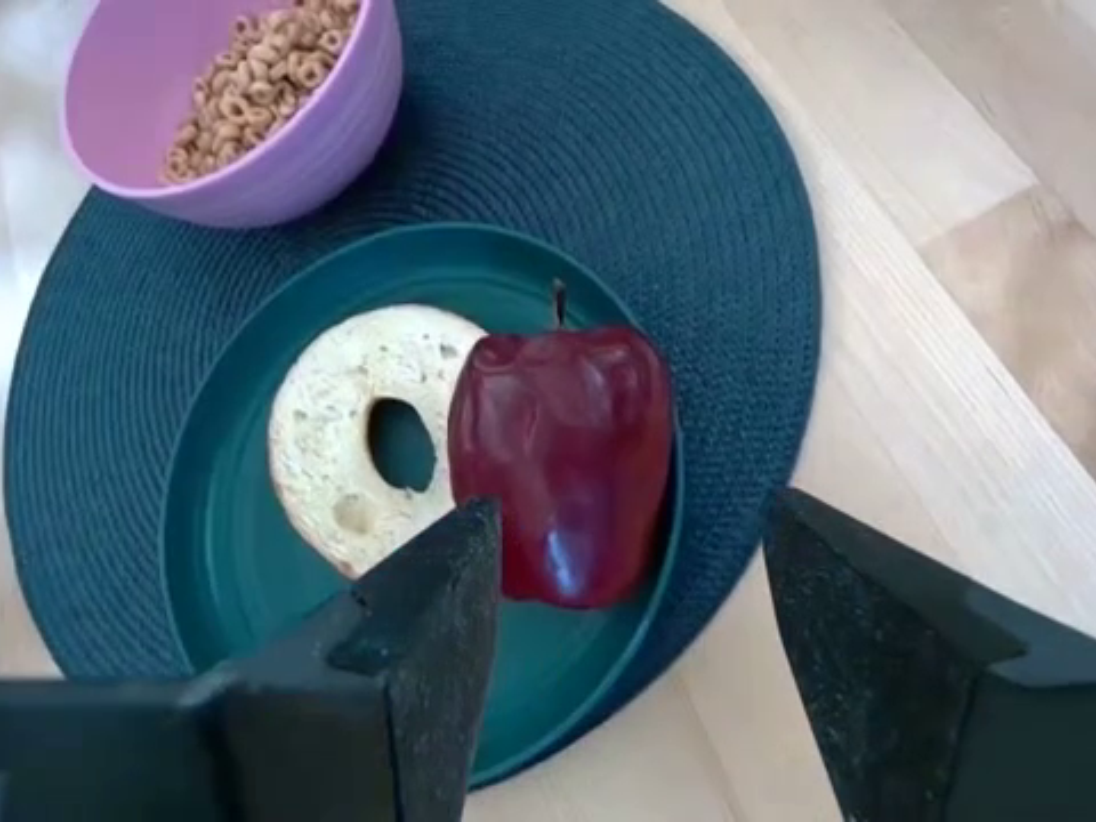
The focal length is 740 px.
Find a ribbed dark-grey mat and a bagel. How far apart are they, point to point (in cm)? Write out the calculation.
Ribbed dark-grey mat: pixel (672, 206), depth ~ 29.1 cm
Bagel: pixel (357, 434), depth ~ 27.7 cm
Difference across the image ~ 15.0 cm
Depth difference = 29.1 - 27.7 = 1.4 cm
Total distance = sqrt(difference across the image**2 + depth difference**2) = sqrt(15.0**2 + 1.4**2) = 15.1 cm
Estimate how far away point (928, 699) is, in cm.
6.7
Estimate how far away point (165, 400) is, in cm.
34.1
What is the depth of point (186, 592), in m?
0.277
